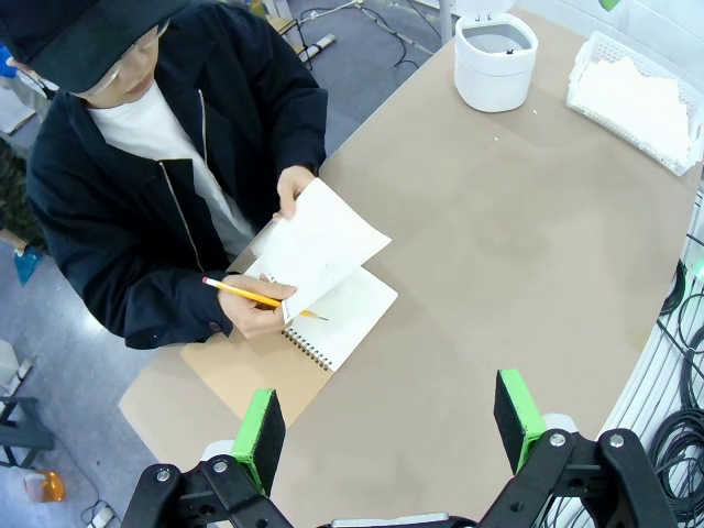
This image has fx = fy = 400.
Operator: Tell me the distance between the camera and the spot at (12, 322). I need it in cm.
Robot: 168.4
Operator: I need to know which is nearer the camera, the spot at (207, 367) or the spot at (536, 437).
Robot: spot at (536, 437)
Operator: Camera distance of the spot at (690, 180), in cm?
Robot: 54.0
Operator: How far away from the viewer does the spot at (284, 147) sit, in cm?
Robot: 61.3
Operator: Is the spot at (600, 160) in excess of 40 cm from the lens?
Robot: yes
Operator: Checking: how far is the spot at (414, 388) from my camera right now, in cm?
Robot: 50.9
Operator: The spot at (414, 388) to the spot at (690, 180), how far, in cm?
Robot: 64.5
